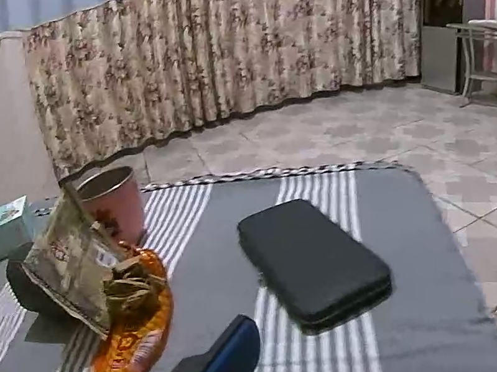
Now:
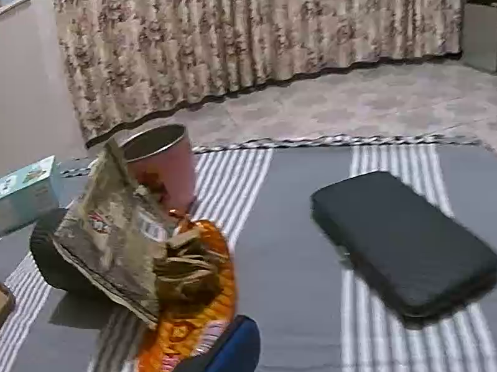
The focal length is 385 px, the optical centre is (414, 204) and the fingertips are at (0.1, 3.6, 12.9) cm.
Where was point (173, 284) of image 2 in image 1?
[119, 302]
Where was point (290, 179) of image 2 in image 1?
[224, 210]
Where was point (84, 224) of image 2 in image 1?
[47, 253]
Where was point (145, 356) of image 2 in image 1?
[99, 362]
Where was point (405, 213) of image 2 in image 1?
[314, 236]
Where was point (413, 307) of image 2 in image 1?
[307, 316]
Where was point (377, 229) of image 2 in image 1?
[287, 251]
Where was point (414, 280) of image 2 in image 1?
[314, 294]
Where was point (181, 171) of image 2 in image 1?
[130, 207]
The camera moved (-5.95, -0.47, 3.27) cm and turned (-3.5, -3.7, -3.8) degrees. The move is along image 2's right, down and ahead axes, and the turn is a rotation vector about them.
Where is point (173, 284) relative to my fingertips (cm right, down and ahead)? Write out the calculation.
In image 1: (119, 302)
Lens distortion: too large to triangulate
Estimated depth ≈ 20.5 cm
Right of the camera ≈ -15.2 cm
Down from the camera ≈ 5.1 cm
From the fingertips = (right, down, depth) − fingertips = (-15.2, 5.1, 20.5) − (0.1, 3.6, 12.9) = (-15.3, 1.5, 7.6) cm
Between the fingers? no
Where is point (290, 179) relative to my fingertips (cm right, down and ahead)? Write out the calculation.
In image 1: (224, 210)
Lens distortion: too large to triangulate
Estimated depth ≈ 36.1 cm
Right of the camera ≈ -12.0 cm
Down from the camera ≈ -2.4 cm
From the fingertips = (right, down, depth) − fingertips = (-12.0, -2.4, 36.1) − (0.1, 3.6, 12.9) = (-12.1, -6.0, 23.2) cm
Between the fingers? no
